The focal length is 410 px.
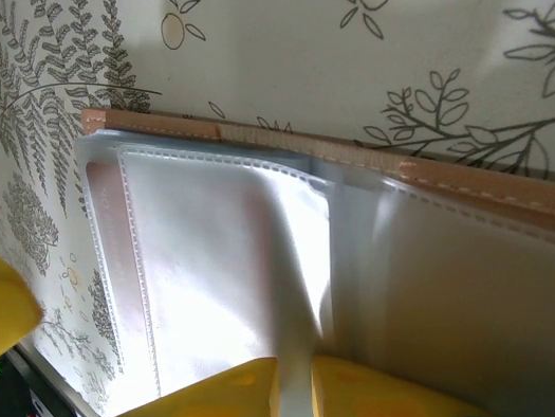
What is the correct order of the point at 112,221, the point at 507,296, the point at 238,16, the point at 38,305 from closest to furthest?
the point at 507,296
the point at 238,16
the point at 38,305
the point at 112,221

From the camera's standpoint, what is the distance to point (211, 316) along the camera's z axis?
11.1 cm

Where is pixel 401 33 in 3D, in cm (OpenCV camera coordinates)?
(1.9, -2.6, 6.2)

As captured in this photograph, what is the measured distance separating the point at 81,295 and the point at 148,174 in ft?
0.401

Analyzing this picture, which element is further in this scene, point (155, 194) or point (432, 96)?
point (155, 194)

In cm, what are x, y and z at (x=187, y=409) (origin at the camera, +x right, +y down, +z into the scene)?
(-1.5, 3.4, 6.9)

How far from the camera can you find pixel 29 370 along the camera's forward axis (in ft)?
1.086

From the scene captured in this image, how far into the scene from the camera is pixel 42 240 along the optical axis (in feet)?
0.696

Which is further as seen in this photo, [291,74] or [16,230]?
[16,230]

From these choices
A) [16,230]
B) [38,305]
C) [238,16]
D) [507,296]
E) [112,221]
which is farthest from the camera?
[16,230]

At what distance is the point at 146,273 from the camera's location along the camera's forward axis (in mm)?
126

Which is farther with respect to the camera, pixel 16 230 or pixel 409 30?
pixel 16 230

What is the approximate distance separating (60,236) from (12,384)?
22.4 cm

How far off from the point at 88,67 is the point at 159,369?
10.6cm

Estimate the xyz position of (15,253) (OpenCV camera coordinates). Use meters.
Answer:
(-0.162, 0.028, 0.258)

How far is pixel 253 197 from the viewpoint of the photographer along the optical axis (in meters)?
0.083

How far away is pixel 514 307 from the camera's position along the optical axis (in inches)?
2.34

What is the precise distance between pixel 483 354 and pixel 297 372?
0.143 feet

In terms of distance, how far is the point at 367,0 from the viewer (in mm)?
64

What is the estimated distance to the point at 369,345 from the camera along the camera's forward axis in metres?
0.081

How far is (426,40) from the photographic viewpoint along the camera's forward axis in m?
0.059

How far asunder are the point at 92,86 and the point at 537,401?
137mm

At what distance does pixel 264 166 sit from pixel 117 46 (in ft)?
0.212
